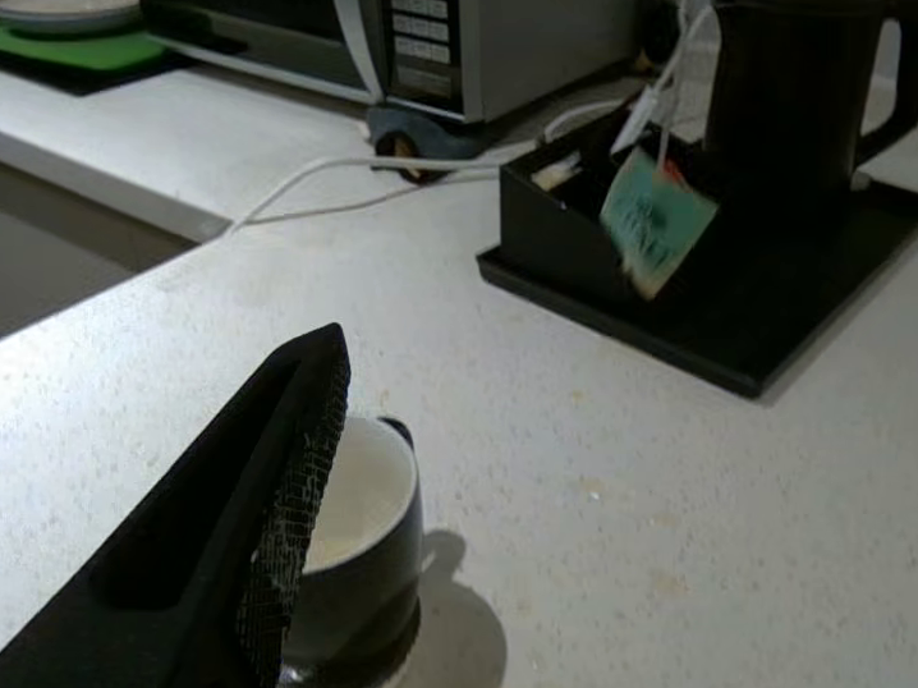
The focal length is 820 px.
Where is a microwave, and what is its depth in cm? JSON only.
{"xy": [448, 21], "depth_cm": 69.8}
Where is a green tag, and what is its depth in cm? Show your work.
Position in the image: (657, 212)
Opposite edges: (606, 197), (686, 255)
Apparent span = sqrt((686 - 606)^2 + (255 - 197)^2) = 99 px
Real span ≈ 6.5 cm
Depth = focal length * real span / apparent span = 820 * 6.5 / 99 = 53.8 cm
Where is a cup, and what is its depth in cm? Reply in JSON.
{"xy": [350, 634], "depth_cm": 31.0}
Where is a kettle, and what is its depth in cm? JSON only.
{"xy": [801, 18], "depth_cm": 58.3}
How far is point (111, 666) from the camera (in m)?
0.07
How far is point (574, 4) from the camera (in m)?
0.82
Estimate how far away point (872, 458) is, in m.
0.48
